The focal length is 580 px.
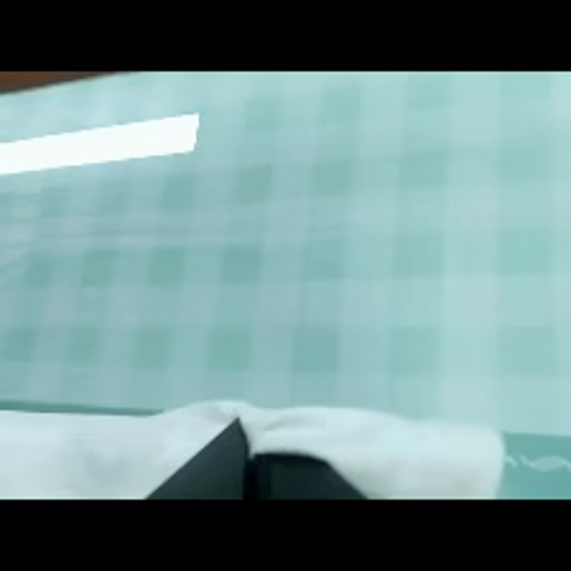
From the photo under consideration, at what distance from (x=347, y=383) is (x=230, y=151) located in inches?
10.26

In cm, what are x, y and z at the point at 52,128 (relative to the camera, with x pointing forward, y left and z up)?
(66.1, 22.1, 21.3)

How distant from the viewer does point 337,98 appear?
21.36 inches

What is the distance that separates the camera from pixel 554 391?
1.348 feet

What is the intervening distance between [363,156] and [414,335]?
0.172 meters

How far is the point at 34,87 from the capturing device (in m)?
0.692

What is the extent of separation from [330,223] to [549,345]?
7.95 inches

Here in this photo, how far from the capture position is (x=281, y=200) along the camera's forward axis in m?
0.541

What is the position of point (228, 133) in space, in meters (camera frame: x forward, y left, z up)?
(0.581, 0.020, 0.182)

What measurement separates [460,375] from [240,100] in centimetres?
34.0

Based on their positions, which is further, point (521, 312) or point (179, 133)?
point (179, 133)

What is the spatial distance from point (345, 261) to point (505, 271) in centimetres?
12.6

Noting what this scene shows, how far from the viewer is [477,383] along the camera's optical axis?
16.93 inches

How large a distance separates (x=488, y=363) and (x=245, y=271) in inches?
8.61

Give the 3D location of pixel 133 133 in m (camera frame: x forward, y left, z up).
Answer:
(0.619, 0.121, 0.194)

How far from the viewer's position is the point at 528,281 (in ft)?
1.444

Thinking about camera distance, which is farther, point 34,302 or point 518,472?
point 34,302

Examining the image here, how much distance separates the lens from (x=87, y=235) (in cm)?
59.9

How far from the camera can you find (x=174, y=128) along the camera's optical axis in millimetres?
602

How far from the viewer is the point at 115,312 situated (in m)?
0.568
